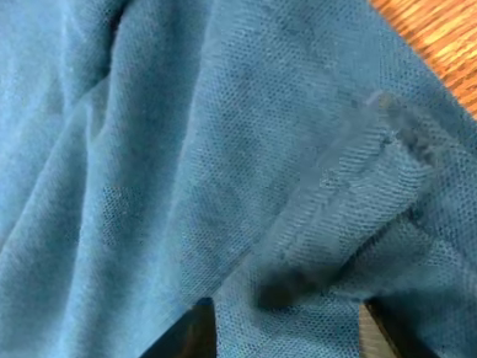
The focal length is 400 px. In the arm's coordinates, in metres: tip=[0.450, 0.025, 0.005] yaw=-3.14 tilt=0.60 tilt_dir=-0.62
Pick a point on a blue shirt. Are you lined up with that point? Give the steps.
Blue shirt: pixel (214, 160)
Spot straight below the gripper: (306, 308)
Offset right in the picture ≈ -0.029 m
Offset up in the picture ≈ 0.036 m
Picture right, in the arm's axes = (cos(yaw), sin(yaw)) = (cos(-3.14), sin(-3.14)) = (-1.000, -0.002)
Picture up, in the arm's axes = (-sin(yaw), cos(yaw)) = (0.002, -1.000)
Move = offset right * picture right + offset up * picture up = -0.029 * (-1.000, -0.002) + 0.036 * (0.002, -1.000) = (0.029, -0.036) m
New position = tip + move = (0.450, 0.025) + (0.029, -0.036) = (0.479, -0.011) m
Distance to move = sqrt(0.029^2 + (-0.036)^2) = 0.046 m
Lined up (within 0.02 m)? 0.046 >= 0.02, so no
